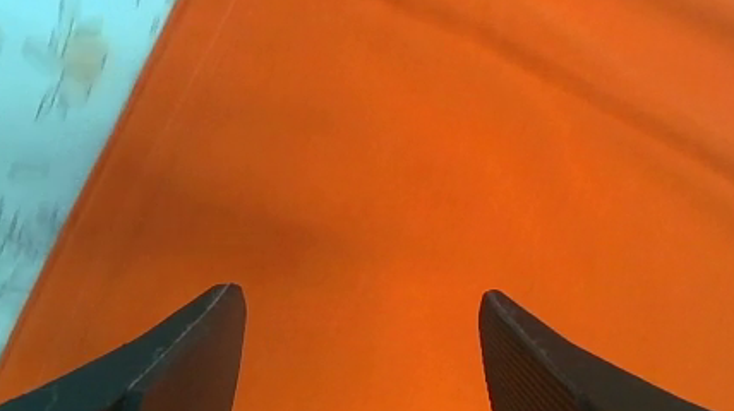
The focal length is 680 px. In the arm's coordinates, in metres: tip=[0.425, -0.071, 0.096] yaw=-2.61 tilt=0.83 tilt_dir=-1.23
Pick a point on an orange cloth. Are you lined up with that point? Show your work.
Orange cloth: at (469, 59)
Where the gripper would land if lowered straight down: (313, 262)
Offset right in the picture ≈ 0.052 m
Offset up in the picture ≈ 0.068 m
Picture right, in the arm's axes = (cos(yaw), sin(yaw)) = (cos(-2.61), sin(-2.61)) = (-0.862, -0.507)
Picture up, in the arm's axes = (-sin(yaw), cos(yaw)) = (0.507, -0.862)
Move = offset right * picture right + offset up * picture up = 0.052 * (-0.862, -0.507) + 0.068 * (0.507, -0.862) = (-0.010, -0.085) m
New position = tip + move = (0.425, -0.071) + (-0.010, -0.085) = (0.415, -0.156) m
Length of the move = sqrt((-0.010)^2 + (-0.085)^2) = 0.086 m
Lined up (within 0.02 m)? 0.086 >= 0.02, so no
